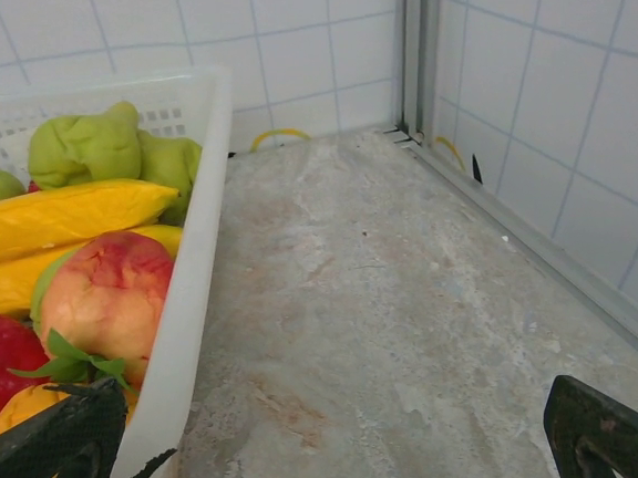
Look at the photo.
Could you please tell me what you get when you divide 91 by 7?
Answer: Thirteen
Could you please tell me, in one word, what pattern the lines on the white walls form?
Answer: Grid
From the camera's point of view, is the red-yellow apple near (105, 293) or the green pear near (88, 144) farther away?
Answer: The green pear
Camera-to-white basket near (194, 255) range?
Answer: 15.4 cm
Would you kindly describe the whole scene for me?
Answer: A white plastic basket full of colourful fruit and vegetables, possibly fake, sits on the left of a worn, grey-brown surface. The rest of the surface is mostly clear, with white walls marked by bluish lines behind it and to the right. Dark gripper fingertips show at the lower corners.
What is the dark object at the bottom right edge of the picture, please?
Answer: A gripper fingertip
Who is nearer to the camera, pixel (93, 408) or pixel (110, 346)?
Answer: Pixel (93, 408)
